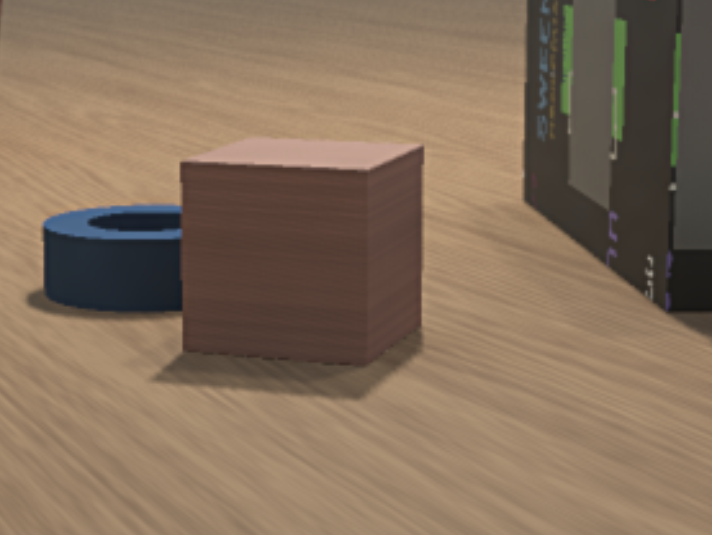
What depth does the camera see point (345, 245) at? Round it. Answer: Roughly 43 cm
Compute the depth of point (463, 9) in camera coordinates. Round it. Answer: Roughly 174 cm
Measured from the camera, is point (142, 16) farther than the block at (302, 248)? True or false? Answer: True
What depth does the camera see point (669, 75) at? Round it. Answer: Roughly 49 cm
So how far away from us is point (111, 225) in this picture? Round it. Answer: Roughly 53 cm
how far is point (669, 165) from the block at (302, 248) in real life
Round it. Answer: Roughly 11 cm
What distance separates point (209, 315) from the camera? Round it. Answer: Roughly 45 cm
Say the depth of point (669, 165). Round it. Answer: Roughly 49 cm
